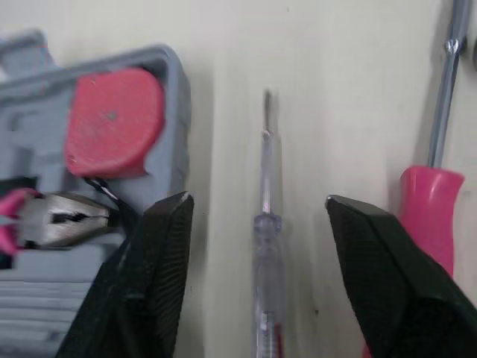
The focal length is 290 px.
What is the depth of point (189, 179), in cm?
14.1
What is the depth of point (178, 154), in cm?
13.4
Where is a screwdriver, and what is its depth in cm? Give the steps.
Location: (269, 268)
Edge pixels: (254, 224), (281, 224)
Size in the image = 281 − 254 = 27 px
Real size ≈ 1.1 cm
Distance = focal length × real size / size in the image = 290 × 1.1 / 27 = 11.8 cm
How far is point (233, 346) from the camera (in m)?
0.115
